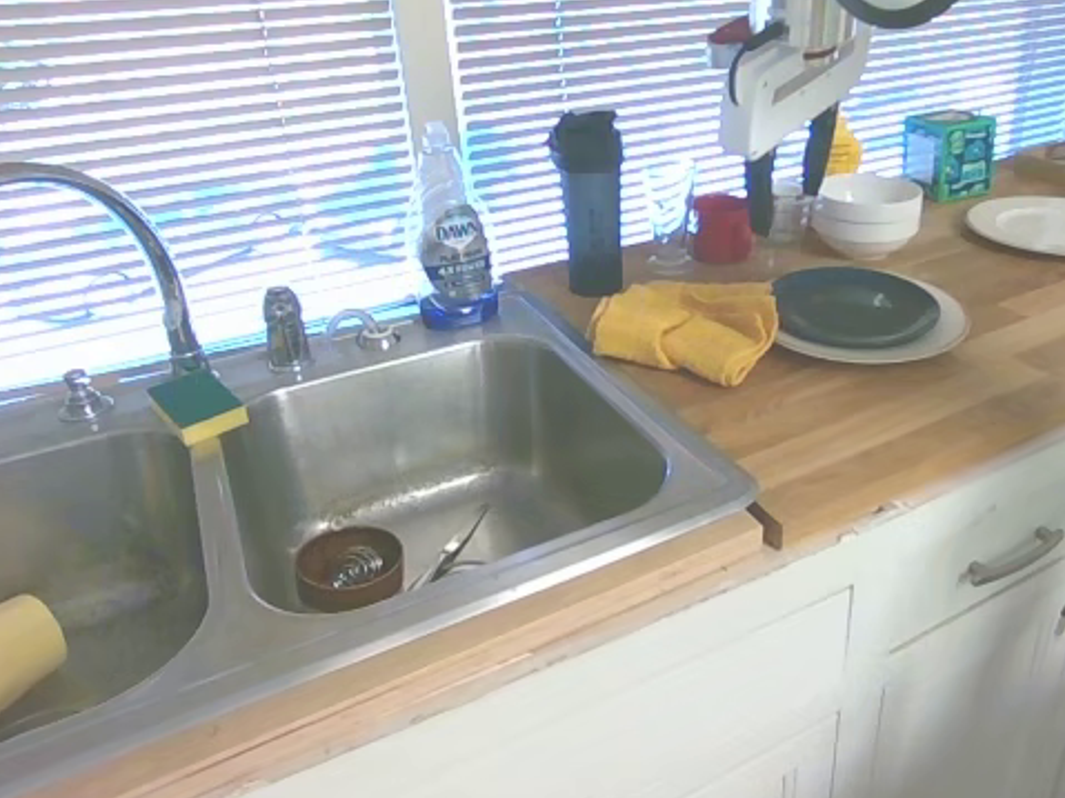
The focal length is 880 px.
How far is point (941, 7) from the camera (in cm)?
57.3
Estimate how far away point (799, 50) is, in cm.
71.2
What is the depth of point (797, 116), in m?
0.752
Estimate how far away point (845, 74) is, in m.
0.795
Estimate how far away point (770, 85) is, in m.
0.696
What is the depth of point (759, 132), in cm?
71.1
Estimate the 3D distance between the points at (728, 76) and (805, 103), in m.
0.095
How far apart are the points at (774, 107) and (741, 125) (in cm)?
3.5
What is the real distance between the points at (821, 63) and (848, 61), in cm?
4.7
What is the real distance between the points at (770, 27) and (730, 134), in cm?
8.8
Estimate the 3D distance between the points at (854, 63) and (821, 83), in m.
0.060
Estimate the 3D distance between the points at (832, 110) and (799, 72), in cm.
10.1
